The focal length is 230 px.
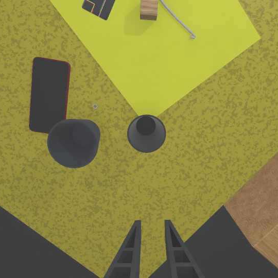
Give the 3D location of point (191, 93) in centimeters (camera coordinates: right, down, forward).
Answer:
(11.3, -9.7, 49.6)

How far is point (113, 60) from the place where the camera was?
1.584 feet

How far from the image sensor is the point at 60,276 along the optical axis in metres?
1.578

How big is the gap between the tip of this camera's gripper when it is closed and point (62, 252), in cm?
164.3

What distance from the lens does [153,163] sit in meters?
0.531

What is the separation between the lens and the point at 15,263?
5.120 ft

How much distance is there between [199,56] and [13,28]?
377mm

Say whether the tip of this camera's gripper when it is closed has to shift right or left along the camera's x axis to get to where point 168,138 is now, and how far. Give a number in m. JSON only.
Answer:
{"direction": "right", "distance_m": 0.057}

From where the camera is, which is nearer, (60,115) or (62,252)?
(60,115)

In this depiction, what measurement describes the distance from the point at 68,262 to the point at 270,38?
5.432 feet

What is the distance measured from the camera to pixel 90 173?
21.17 inches

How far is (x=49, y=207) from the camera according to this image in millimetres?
557

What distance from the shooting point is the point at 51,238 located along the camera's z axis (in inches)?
22.61

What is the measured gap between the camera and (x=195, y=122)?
509 mm

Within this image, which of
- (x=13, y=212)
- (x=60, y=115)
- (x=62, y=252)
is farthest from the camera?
(x=62, y=252)

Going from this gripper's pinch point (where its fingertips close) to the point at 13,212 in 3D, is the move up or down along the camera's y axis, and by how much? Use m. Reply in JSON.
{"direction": "down", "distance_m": 0.122}

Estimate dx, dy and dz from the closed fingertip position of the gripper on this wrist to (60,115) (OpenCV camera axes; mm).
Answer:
(-173, -99, 372)

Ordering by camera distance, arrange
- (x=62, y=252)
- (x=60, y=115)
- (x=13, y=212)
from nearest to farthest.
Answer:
(x=60, y=115)
(x=13, y=212)
(x=62, y=252)

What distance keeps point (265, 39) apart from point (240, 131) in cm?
19.6

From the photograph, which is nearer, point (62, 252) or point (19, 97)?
point (19, 97)

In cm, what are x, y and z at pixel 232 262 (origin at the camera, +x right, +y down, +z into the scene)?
(62.3, 82.4, 154.0)

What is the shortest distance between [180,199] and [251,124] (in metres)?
0.232

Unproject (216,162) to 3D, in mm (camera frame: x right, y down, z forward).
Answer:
(175, 54, 528)

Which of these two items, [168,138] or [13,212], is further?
[13,212]

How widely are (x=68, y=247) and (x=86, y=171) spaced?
0.667 ft

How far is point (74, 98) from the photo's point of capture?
0.503m

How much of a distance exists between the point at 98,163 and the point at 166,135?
6.51 inches
